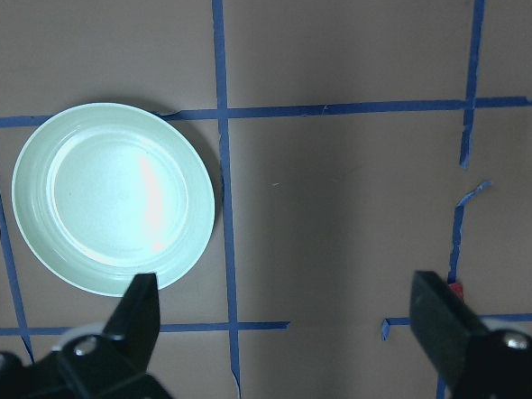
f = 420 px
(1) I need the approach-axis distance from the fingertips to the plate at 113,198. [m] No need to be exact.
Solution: approximately 0.26 m
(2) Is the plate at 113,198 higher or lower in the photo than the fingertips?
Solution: higher
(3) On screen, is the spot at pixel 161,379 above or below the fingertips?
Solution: below
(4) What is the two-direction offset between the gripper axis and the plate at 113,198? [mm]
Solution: left 160 mm, then down 34 mm
